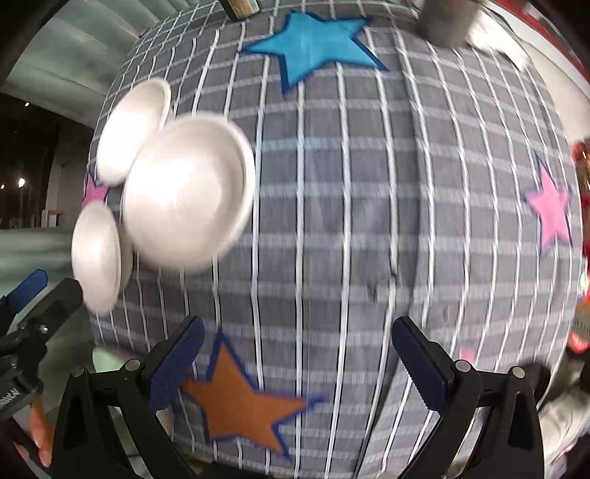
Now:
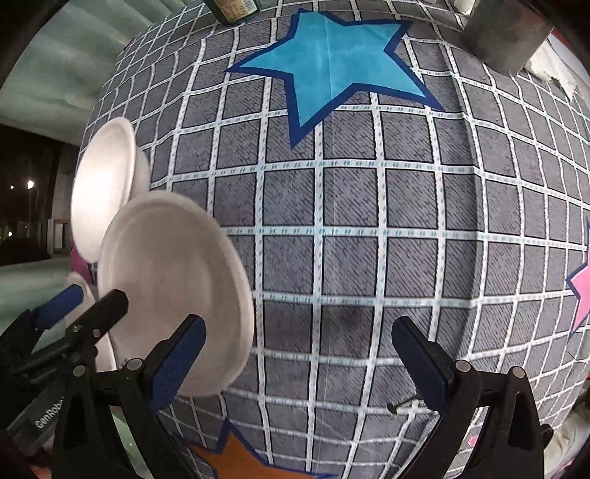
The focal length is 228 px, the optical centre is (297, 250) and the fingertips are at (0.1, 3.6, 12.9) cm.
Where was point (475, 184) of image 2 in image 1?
[413, 113]
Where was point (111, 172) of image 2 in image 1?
[145, 117]
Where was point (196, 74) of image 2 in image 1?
[212, 55]
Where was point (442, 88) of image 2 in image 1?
[390, 59]
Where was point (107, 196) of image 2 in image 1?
[140, 134]
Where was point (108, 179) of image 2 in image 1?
[142, 122]
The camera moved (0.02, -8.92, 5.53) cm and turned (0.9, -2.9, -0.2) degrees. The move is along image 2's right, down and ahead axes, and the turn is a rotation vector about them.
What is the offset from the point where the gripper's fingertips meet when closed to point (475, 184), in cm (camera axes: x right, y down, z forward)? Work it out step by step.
In image 1: (413, 113)
Lens distortion: too large to triangulate
Estimated depth ≈ 12.7 cm
Right of the camera ≈ 13.4 cm
Down from the camera ≈ -5.0 cm
From the fingertips = (right, down, depth) - fingertips = (13.4, -5.0, 12.7) - (0.1, 3.6, 12.9) = (13.3, -8.6, -0.2) cm
Between the fingers? no
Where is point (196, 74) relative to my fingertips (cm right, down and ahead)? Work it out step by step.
In image 1: (212, 55)
Lens distortion: too large to triangulate
Estimated depth ≈ 17.6 cm
Right of the camera ≈ -11.2 cm
Down from the camera ≈ -19.5 cm
From the fingertips = (right, down, depth) - fingertips = (-11.2, -19.5, 17.6) - (0.1, 3.6, 12.9) = (-11.3, -23.1, 4.7) cm
Between the fingers? no
